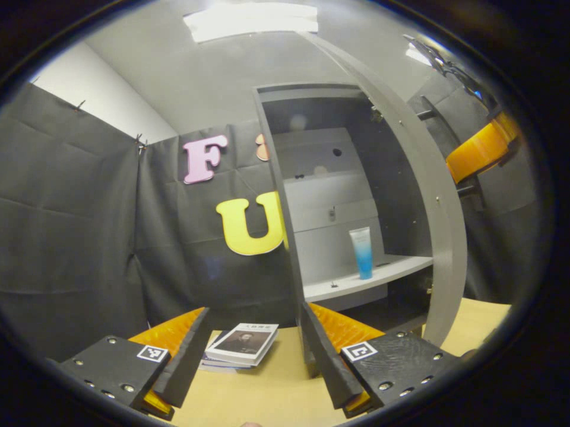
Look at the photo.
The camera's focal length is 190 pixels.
1. distance from point <291, 141> to point <158, 102> (inches)? Digits only.
86.4
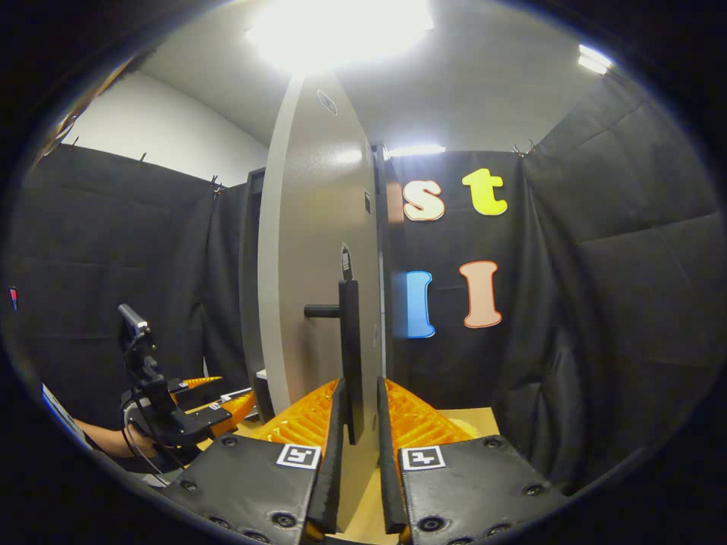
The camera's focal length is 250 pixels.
2. distance from the door at <311, 250> to point <308, 384> (inches)? Digits only.
4.4
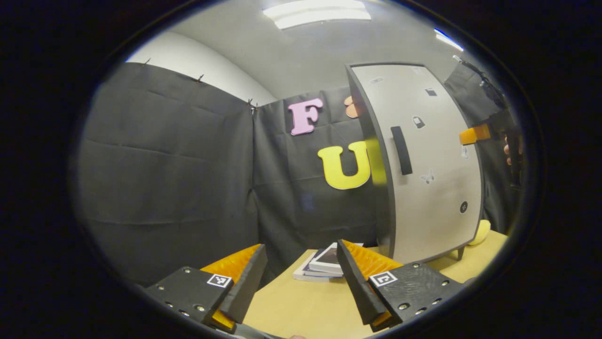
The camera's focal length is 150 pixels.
3. distance from the cabinet at <423, 159> to point <366, 125> (inches)? Digits only.
11.3
